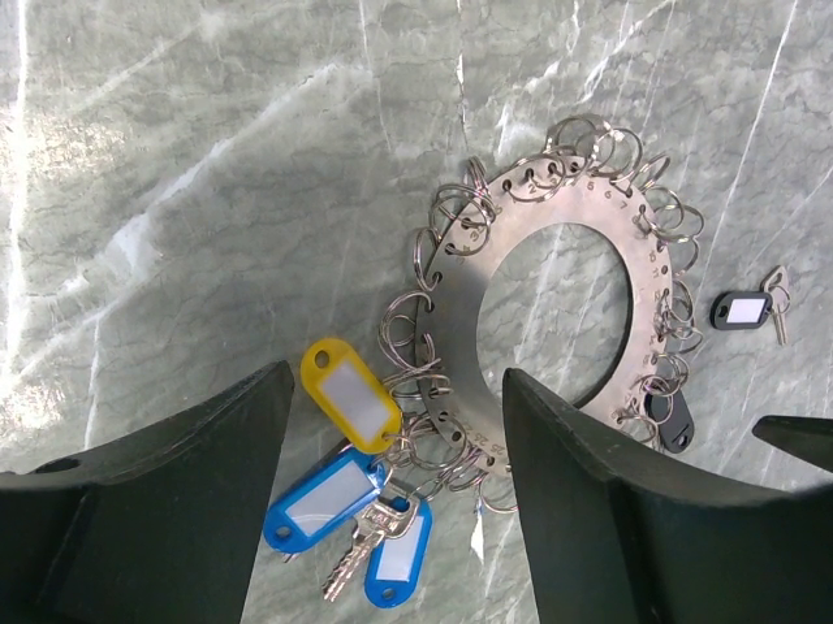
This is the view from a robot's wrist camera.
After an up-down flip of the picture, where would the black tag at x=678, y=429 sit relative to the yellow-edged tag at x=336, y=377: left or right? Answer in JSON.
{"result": "right"}
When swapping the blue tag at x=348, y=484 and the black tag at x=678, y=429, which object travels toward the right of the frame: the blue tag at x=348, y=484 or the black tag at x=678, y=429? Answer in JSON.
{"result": "the blue tag"}
